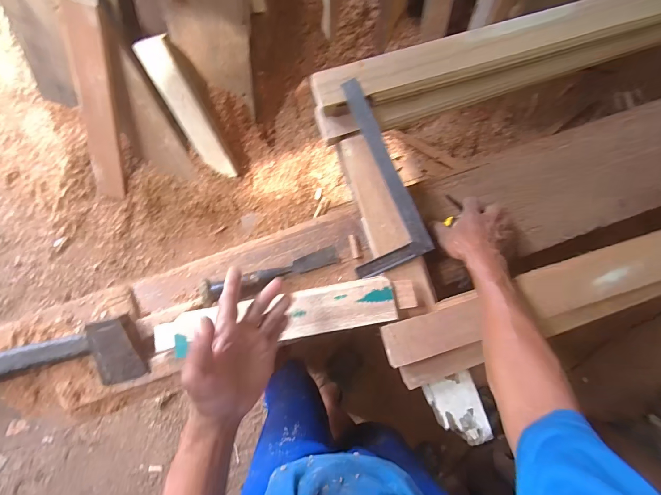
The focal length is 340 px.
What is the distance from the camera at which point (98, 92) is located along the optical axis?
3.203 feet

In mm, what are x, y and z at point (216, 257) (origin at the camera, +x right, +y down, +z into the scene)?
(-209, 19, 629)

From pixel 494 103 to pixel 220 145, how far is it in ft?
2.922

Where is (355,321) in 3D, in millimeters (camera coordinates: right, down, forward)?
(38, 115, 533)

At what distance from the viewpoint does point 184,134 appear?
42.48 inches

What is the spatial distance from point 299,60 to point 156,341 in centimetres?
91.7

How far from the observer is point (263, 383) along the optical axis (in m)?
0.429

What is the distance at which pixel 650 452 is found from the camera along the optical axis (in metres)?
1.344

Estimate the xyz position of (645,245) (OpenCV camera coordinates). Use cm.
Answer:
(49.3, -0.4, 53.9)

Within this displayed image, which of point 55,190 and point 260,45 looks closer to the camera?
point 260,45

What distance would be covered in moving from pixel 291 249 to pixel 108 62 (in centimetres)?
77.5

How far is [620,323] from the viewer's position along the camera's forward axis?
1445mm

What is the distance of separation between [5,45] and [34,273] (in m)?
0.787

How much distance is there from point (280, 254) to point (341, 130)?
243 millimetres

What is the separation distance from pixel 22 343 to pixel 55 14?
81.8 centimetres

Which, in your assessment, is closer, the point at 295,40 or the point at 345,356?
the point at 295,40

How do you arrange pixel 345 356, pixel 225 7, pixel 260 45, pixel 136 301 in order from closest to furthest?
pixel 136 301
pixel 225 7
pixel 260 45
pixel 345 356

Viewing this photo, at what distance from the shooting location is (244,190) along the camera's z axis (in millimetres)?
1199

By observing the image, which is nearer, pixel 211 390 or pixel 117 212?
pixel 211 390

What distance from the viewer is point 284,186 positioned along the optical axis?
1.174 m

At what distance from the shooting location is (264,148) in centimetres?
118.2

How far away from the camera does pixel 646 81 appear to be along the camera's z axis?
114.0 centimetres

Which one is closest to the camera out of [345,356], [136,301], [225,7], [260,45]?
[136,301]
